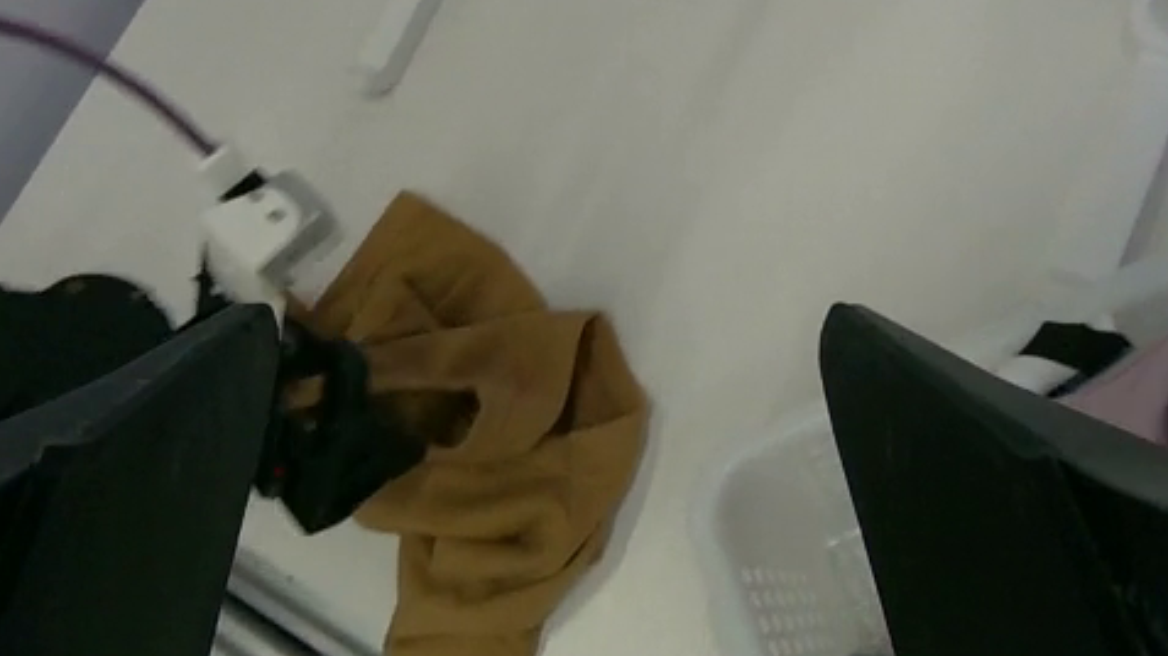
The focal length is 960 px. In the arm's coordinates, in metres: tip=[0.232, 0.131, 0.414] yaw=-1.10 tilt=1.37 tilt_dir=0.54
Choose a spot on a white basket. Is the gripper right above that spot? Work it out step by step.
White basket: at (789, 588)
Spot straight below the gripper: (835, 578)
Error right in the image ≈ -0.017 m
Error up in the image ≈ -0.008 m
Image right, in the arm's axes = (cos(yaw), sin(yaw)) = (cos(-1.10), sin(-1.10)) = (0.454, -0.891)
Image up, in the arm's axes = (-sin(yaw), cos(yaw)) = (0.891, 0.454)
Move = error right × image right + error up × image up = -0.017 × (0.454, -0.891) + (-0.008) × (0.891, 0.454) = (-0.015, 0.012) m
Target = tip + move = (0.232, 0.131) + (-0.015, 0.012) = (0.217, 0.143) m
Length of the move = √((-0.015)² + 0.012²) = 0.019 m
Lined up (within 0.02 m)? 0.019 < 0.02, so yes
